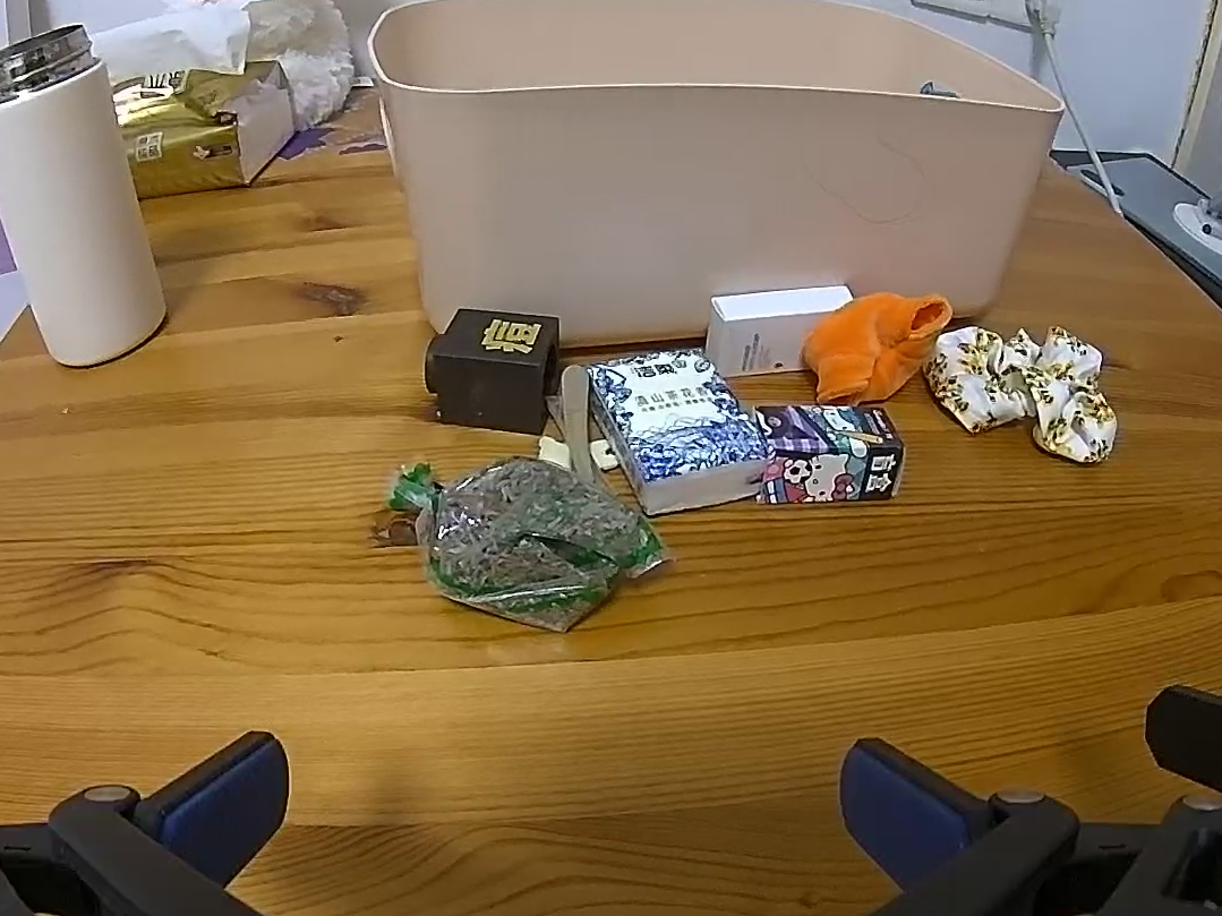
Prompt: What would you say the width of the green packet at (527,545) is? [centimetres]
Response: 4.5 centimetres

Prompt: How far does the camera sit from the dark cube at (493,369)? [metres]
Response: 0.280 metres

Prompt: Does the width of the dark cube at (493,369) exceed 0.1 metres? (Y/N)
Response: N

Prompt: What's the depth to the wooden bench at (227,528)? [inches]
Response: 10.4 inches

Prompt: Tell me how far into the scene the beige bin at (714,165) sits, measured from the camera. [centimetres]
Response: 26.3 centimetres

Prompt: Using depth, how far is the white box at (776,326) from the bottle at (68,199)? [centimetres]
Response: 28.6 centimetres

